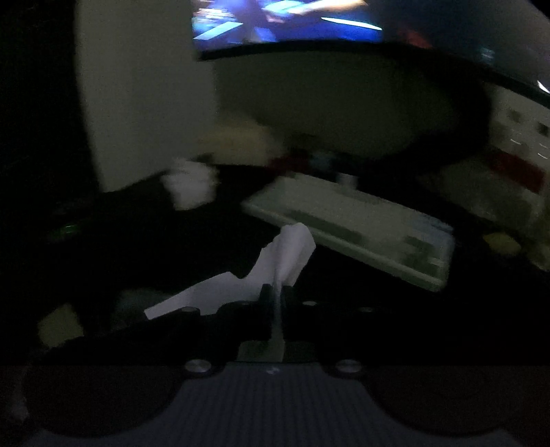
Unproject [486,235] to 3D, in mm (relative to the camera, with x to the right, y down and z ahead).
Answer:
(380, 14, 339)

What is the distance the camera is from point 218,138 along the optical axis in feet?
1.831

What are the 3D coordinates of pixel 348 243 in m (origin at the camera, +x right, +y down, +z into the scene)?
(0.099, 0.021, 0.326)

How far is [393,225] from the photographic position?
1.112 ft

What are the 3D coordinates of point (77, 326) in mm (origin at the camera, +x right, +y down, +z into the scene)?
(-234, 119, 226)

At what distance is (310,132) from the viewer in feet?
1.957

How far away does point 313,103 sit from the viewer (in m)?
0.553

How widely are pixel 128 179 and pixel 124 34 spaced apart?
2.323ft

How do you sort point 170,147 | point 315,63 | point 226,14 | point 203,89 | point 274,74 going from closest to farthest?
point 226,14, point 315,63, point 274,74, point 203,89, point 170,147

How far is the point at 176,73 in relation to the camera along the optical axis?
0.761 meters

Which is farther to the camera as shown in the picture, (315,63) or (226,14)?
(315,63)

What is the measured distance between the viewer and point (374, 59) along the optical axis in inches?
16.28

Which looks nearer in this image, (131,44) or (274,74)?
(274,74)

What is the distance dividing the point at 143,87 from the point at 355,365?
1.230 metres

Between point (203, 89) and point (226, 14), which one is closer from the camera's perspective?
point (226, 14)

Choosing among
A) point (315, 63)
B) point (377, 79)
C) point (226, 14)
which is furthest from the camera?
point (315, 63)

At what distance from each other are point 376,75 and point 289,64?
21.7 cm

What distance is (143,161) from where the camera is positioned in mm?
1121

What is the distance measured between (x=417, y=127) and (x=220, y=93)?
56.6cm

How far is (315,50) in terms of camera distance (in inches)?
10.22

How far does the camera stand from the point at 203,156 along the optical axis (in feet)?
2.094

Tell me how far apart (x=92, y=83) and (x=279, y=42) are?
1012 mm

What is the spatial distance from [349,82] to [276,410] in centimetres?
58.1
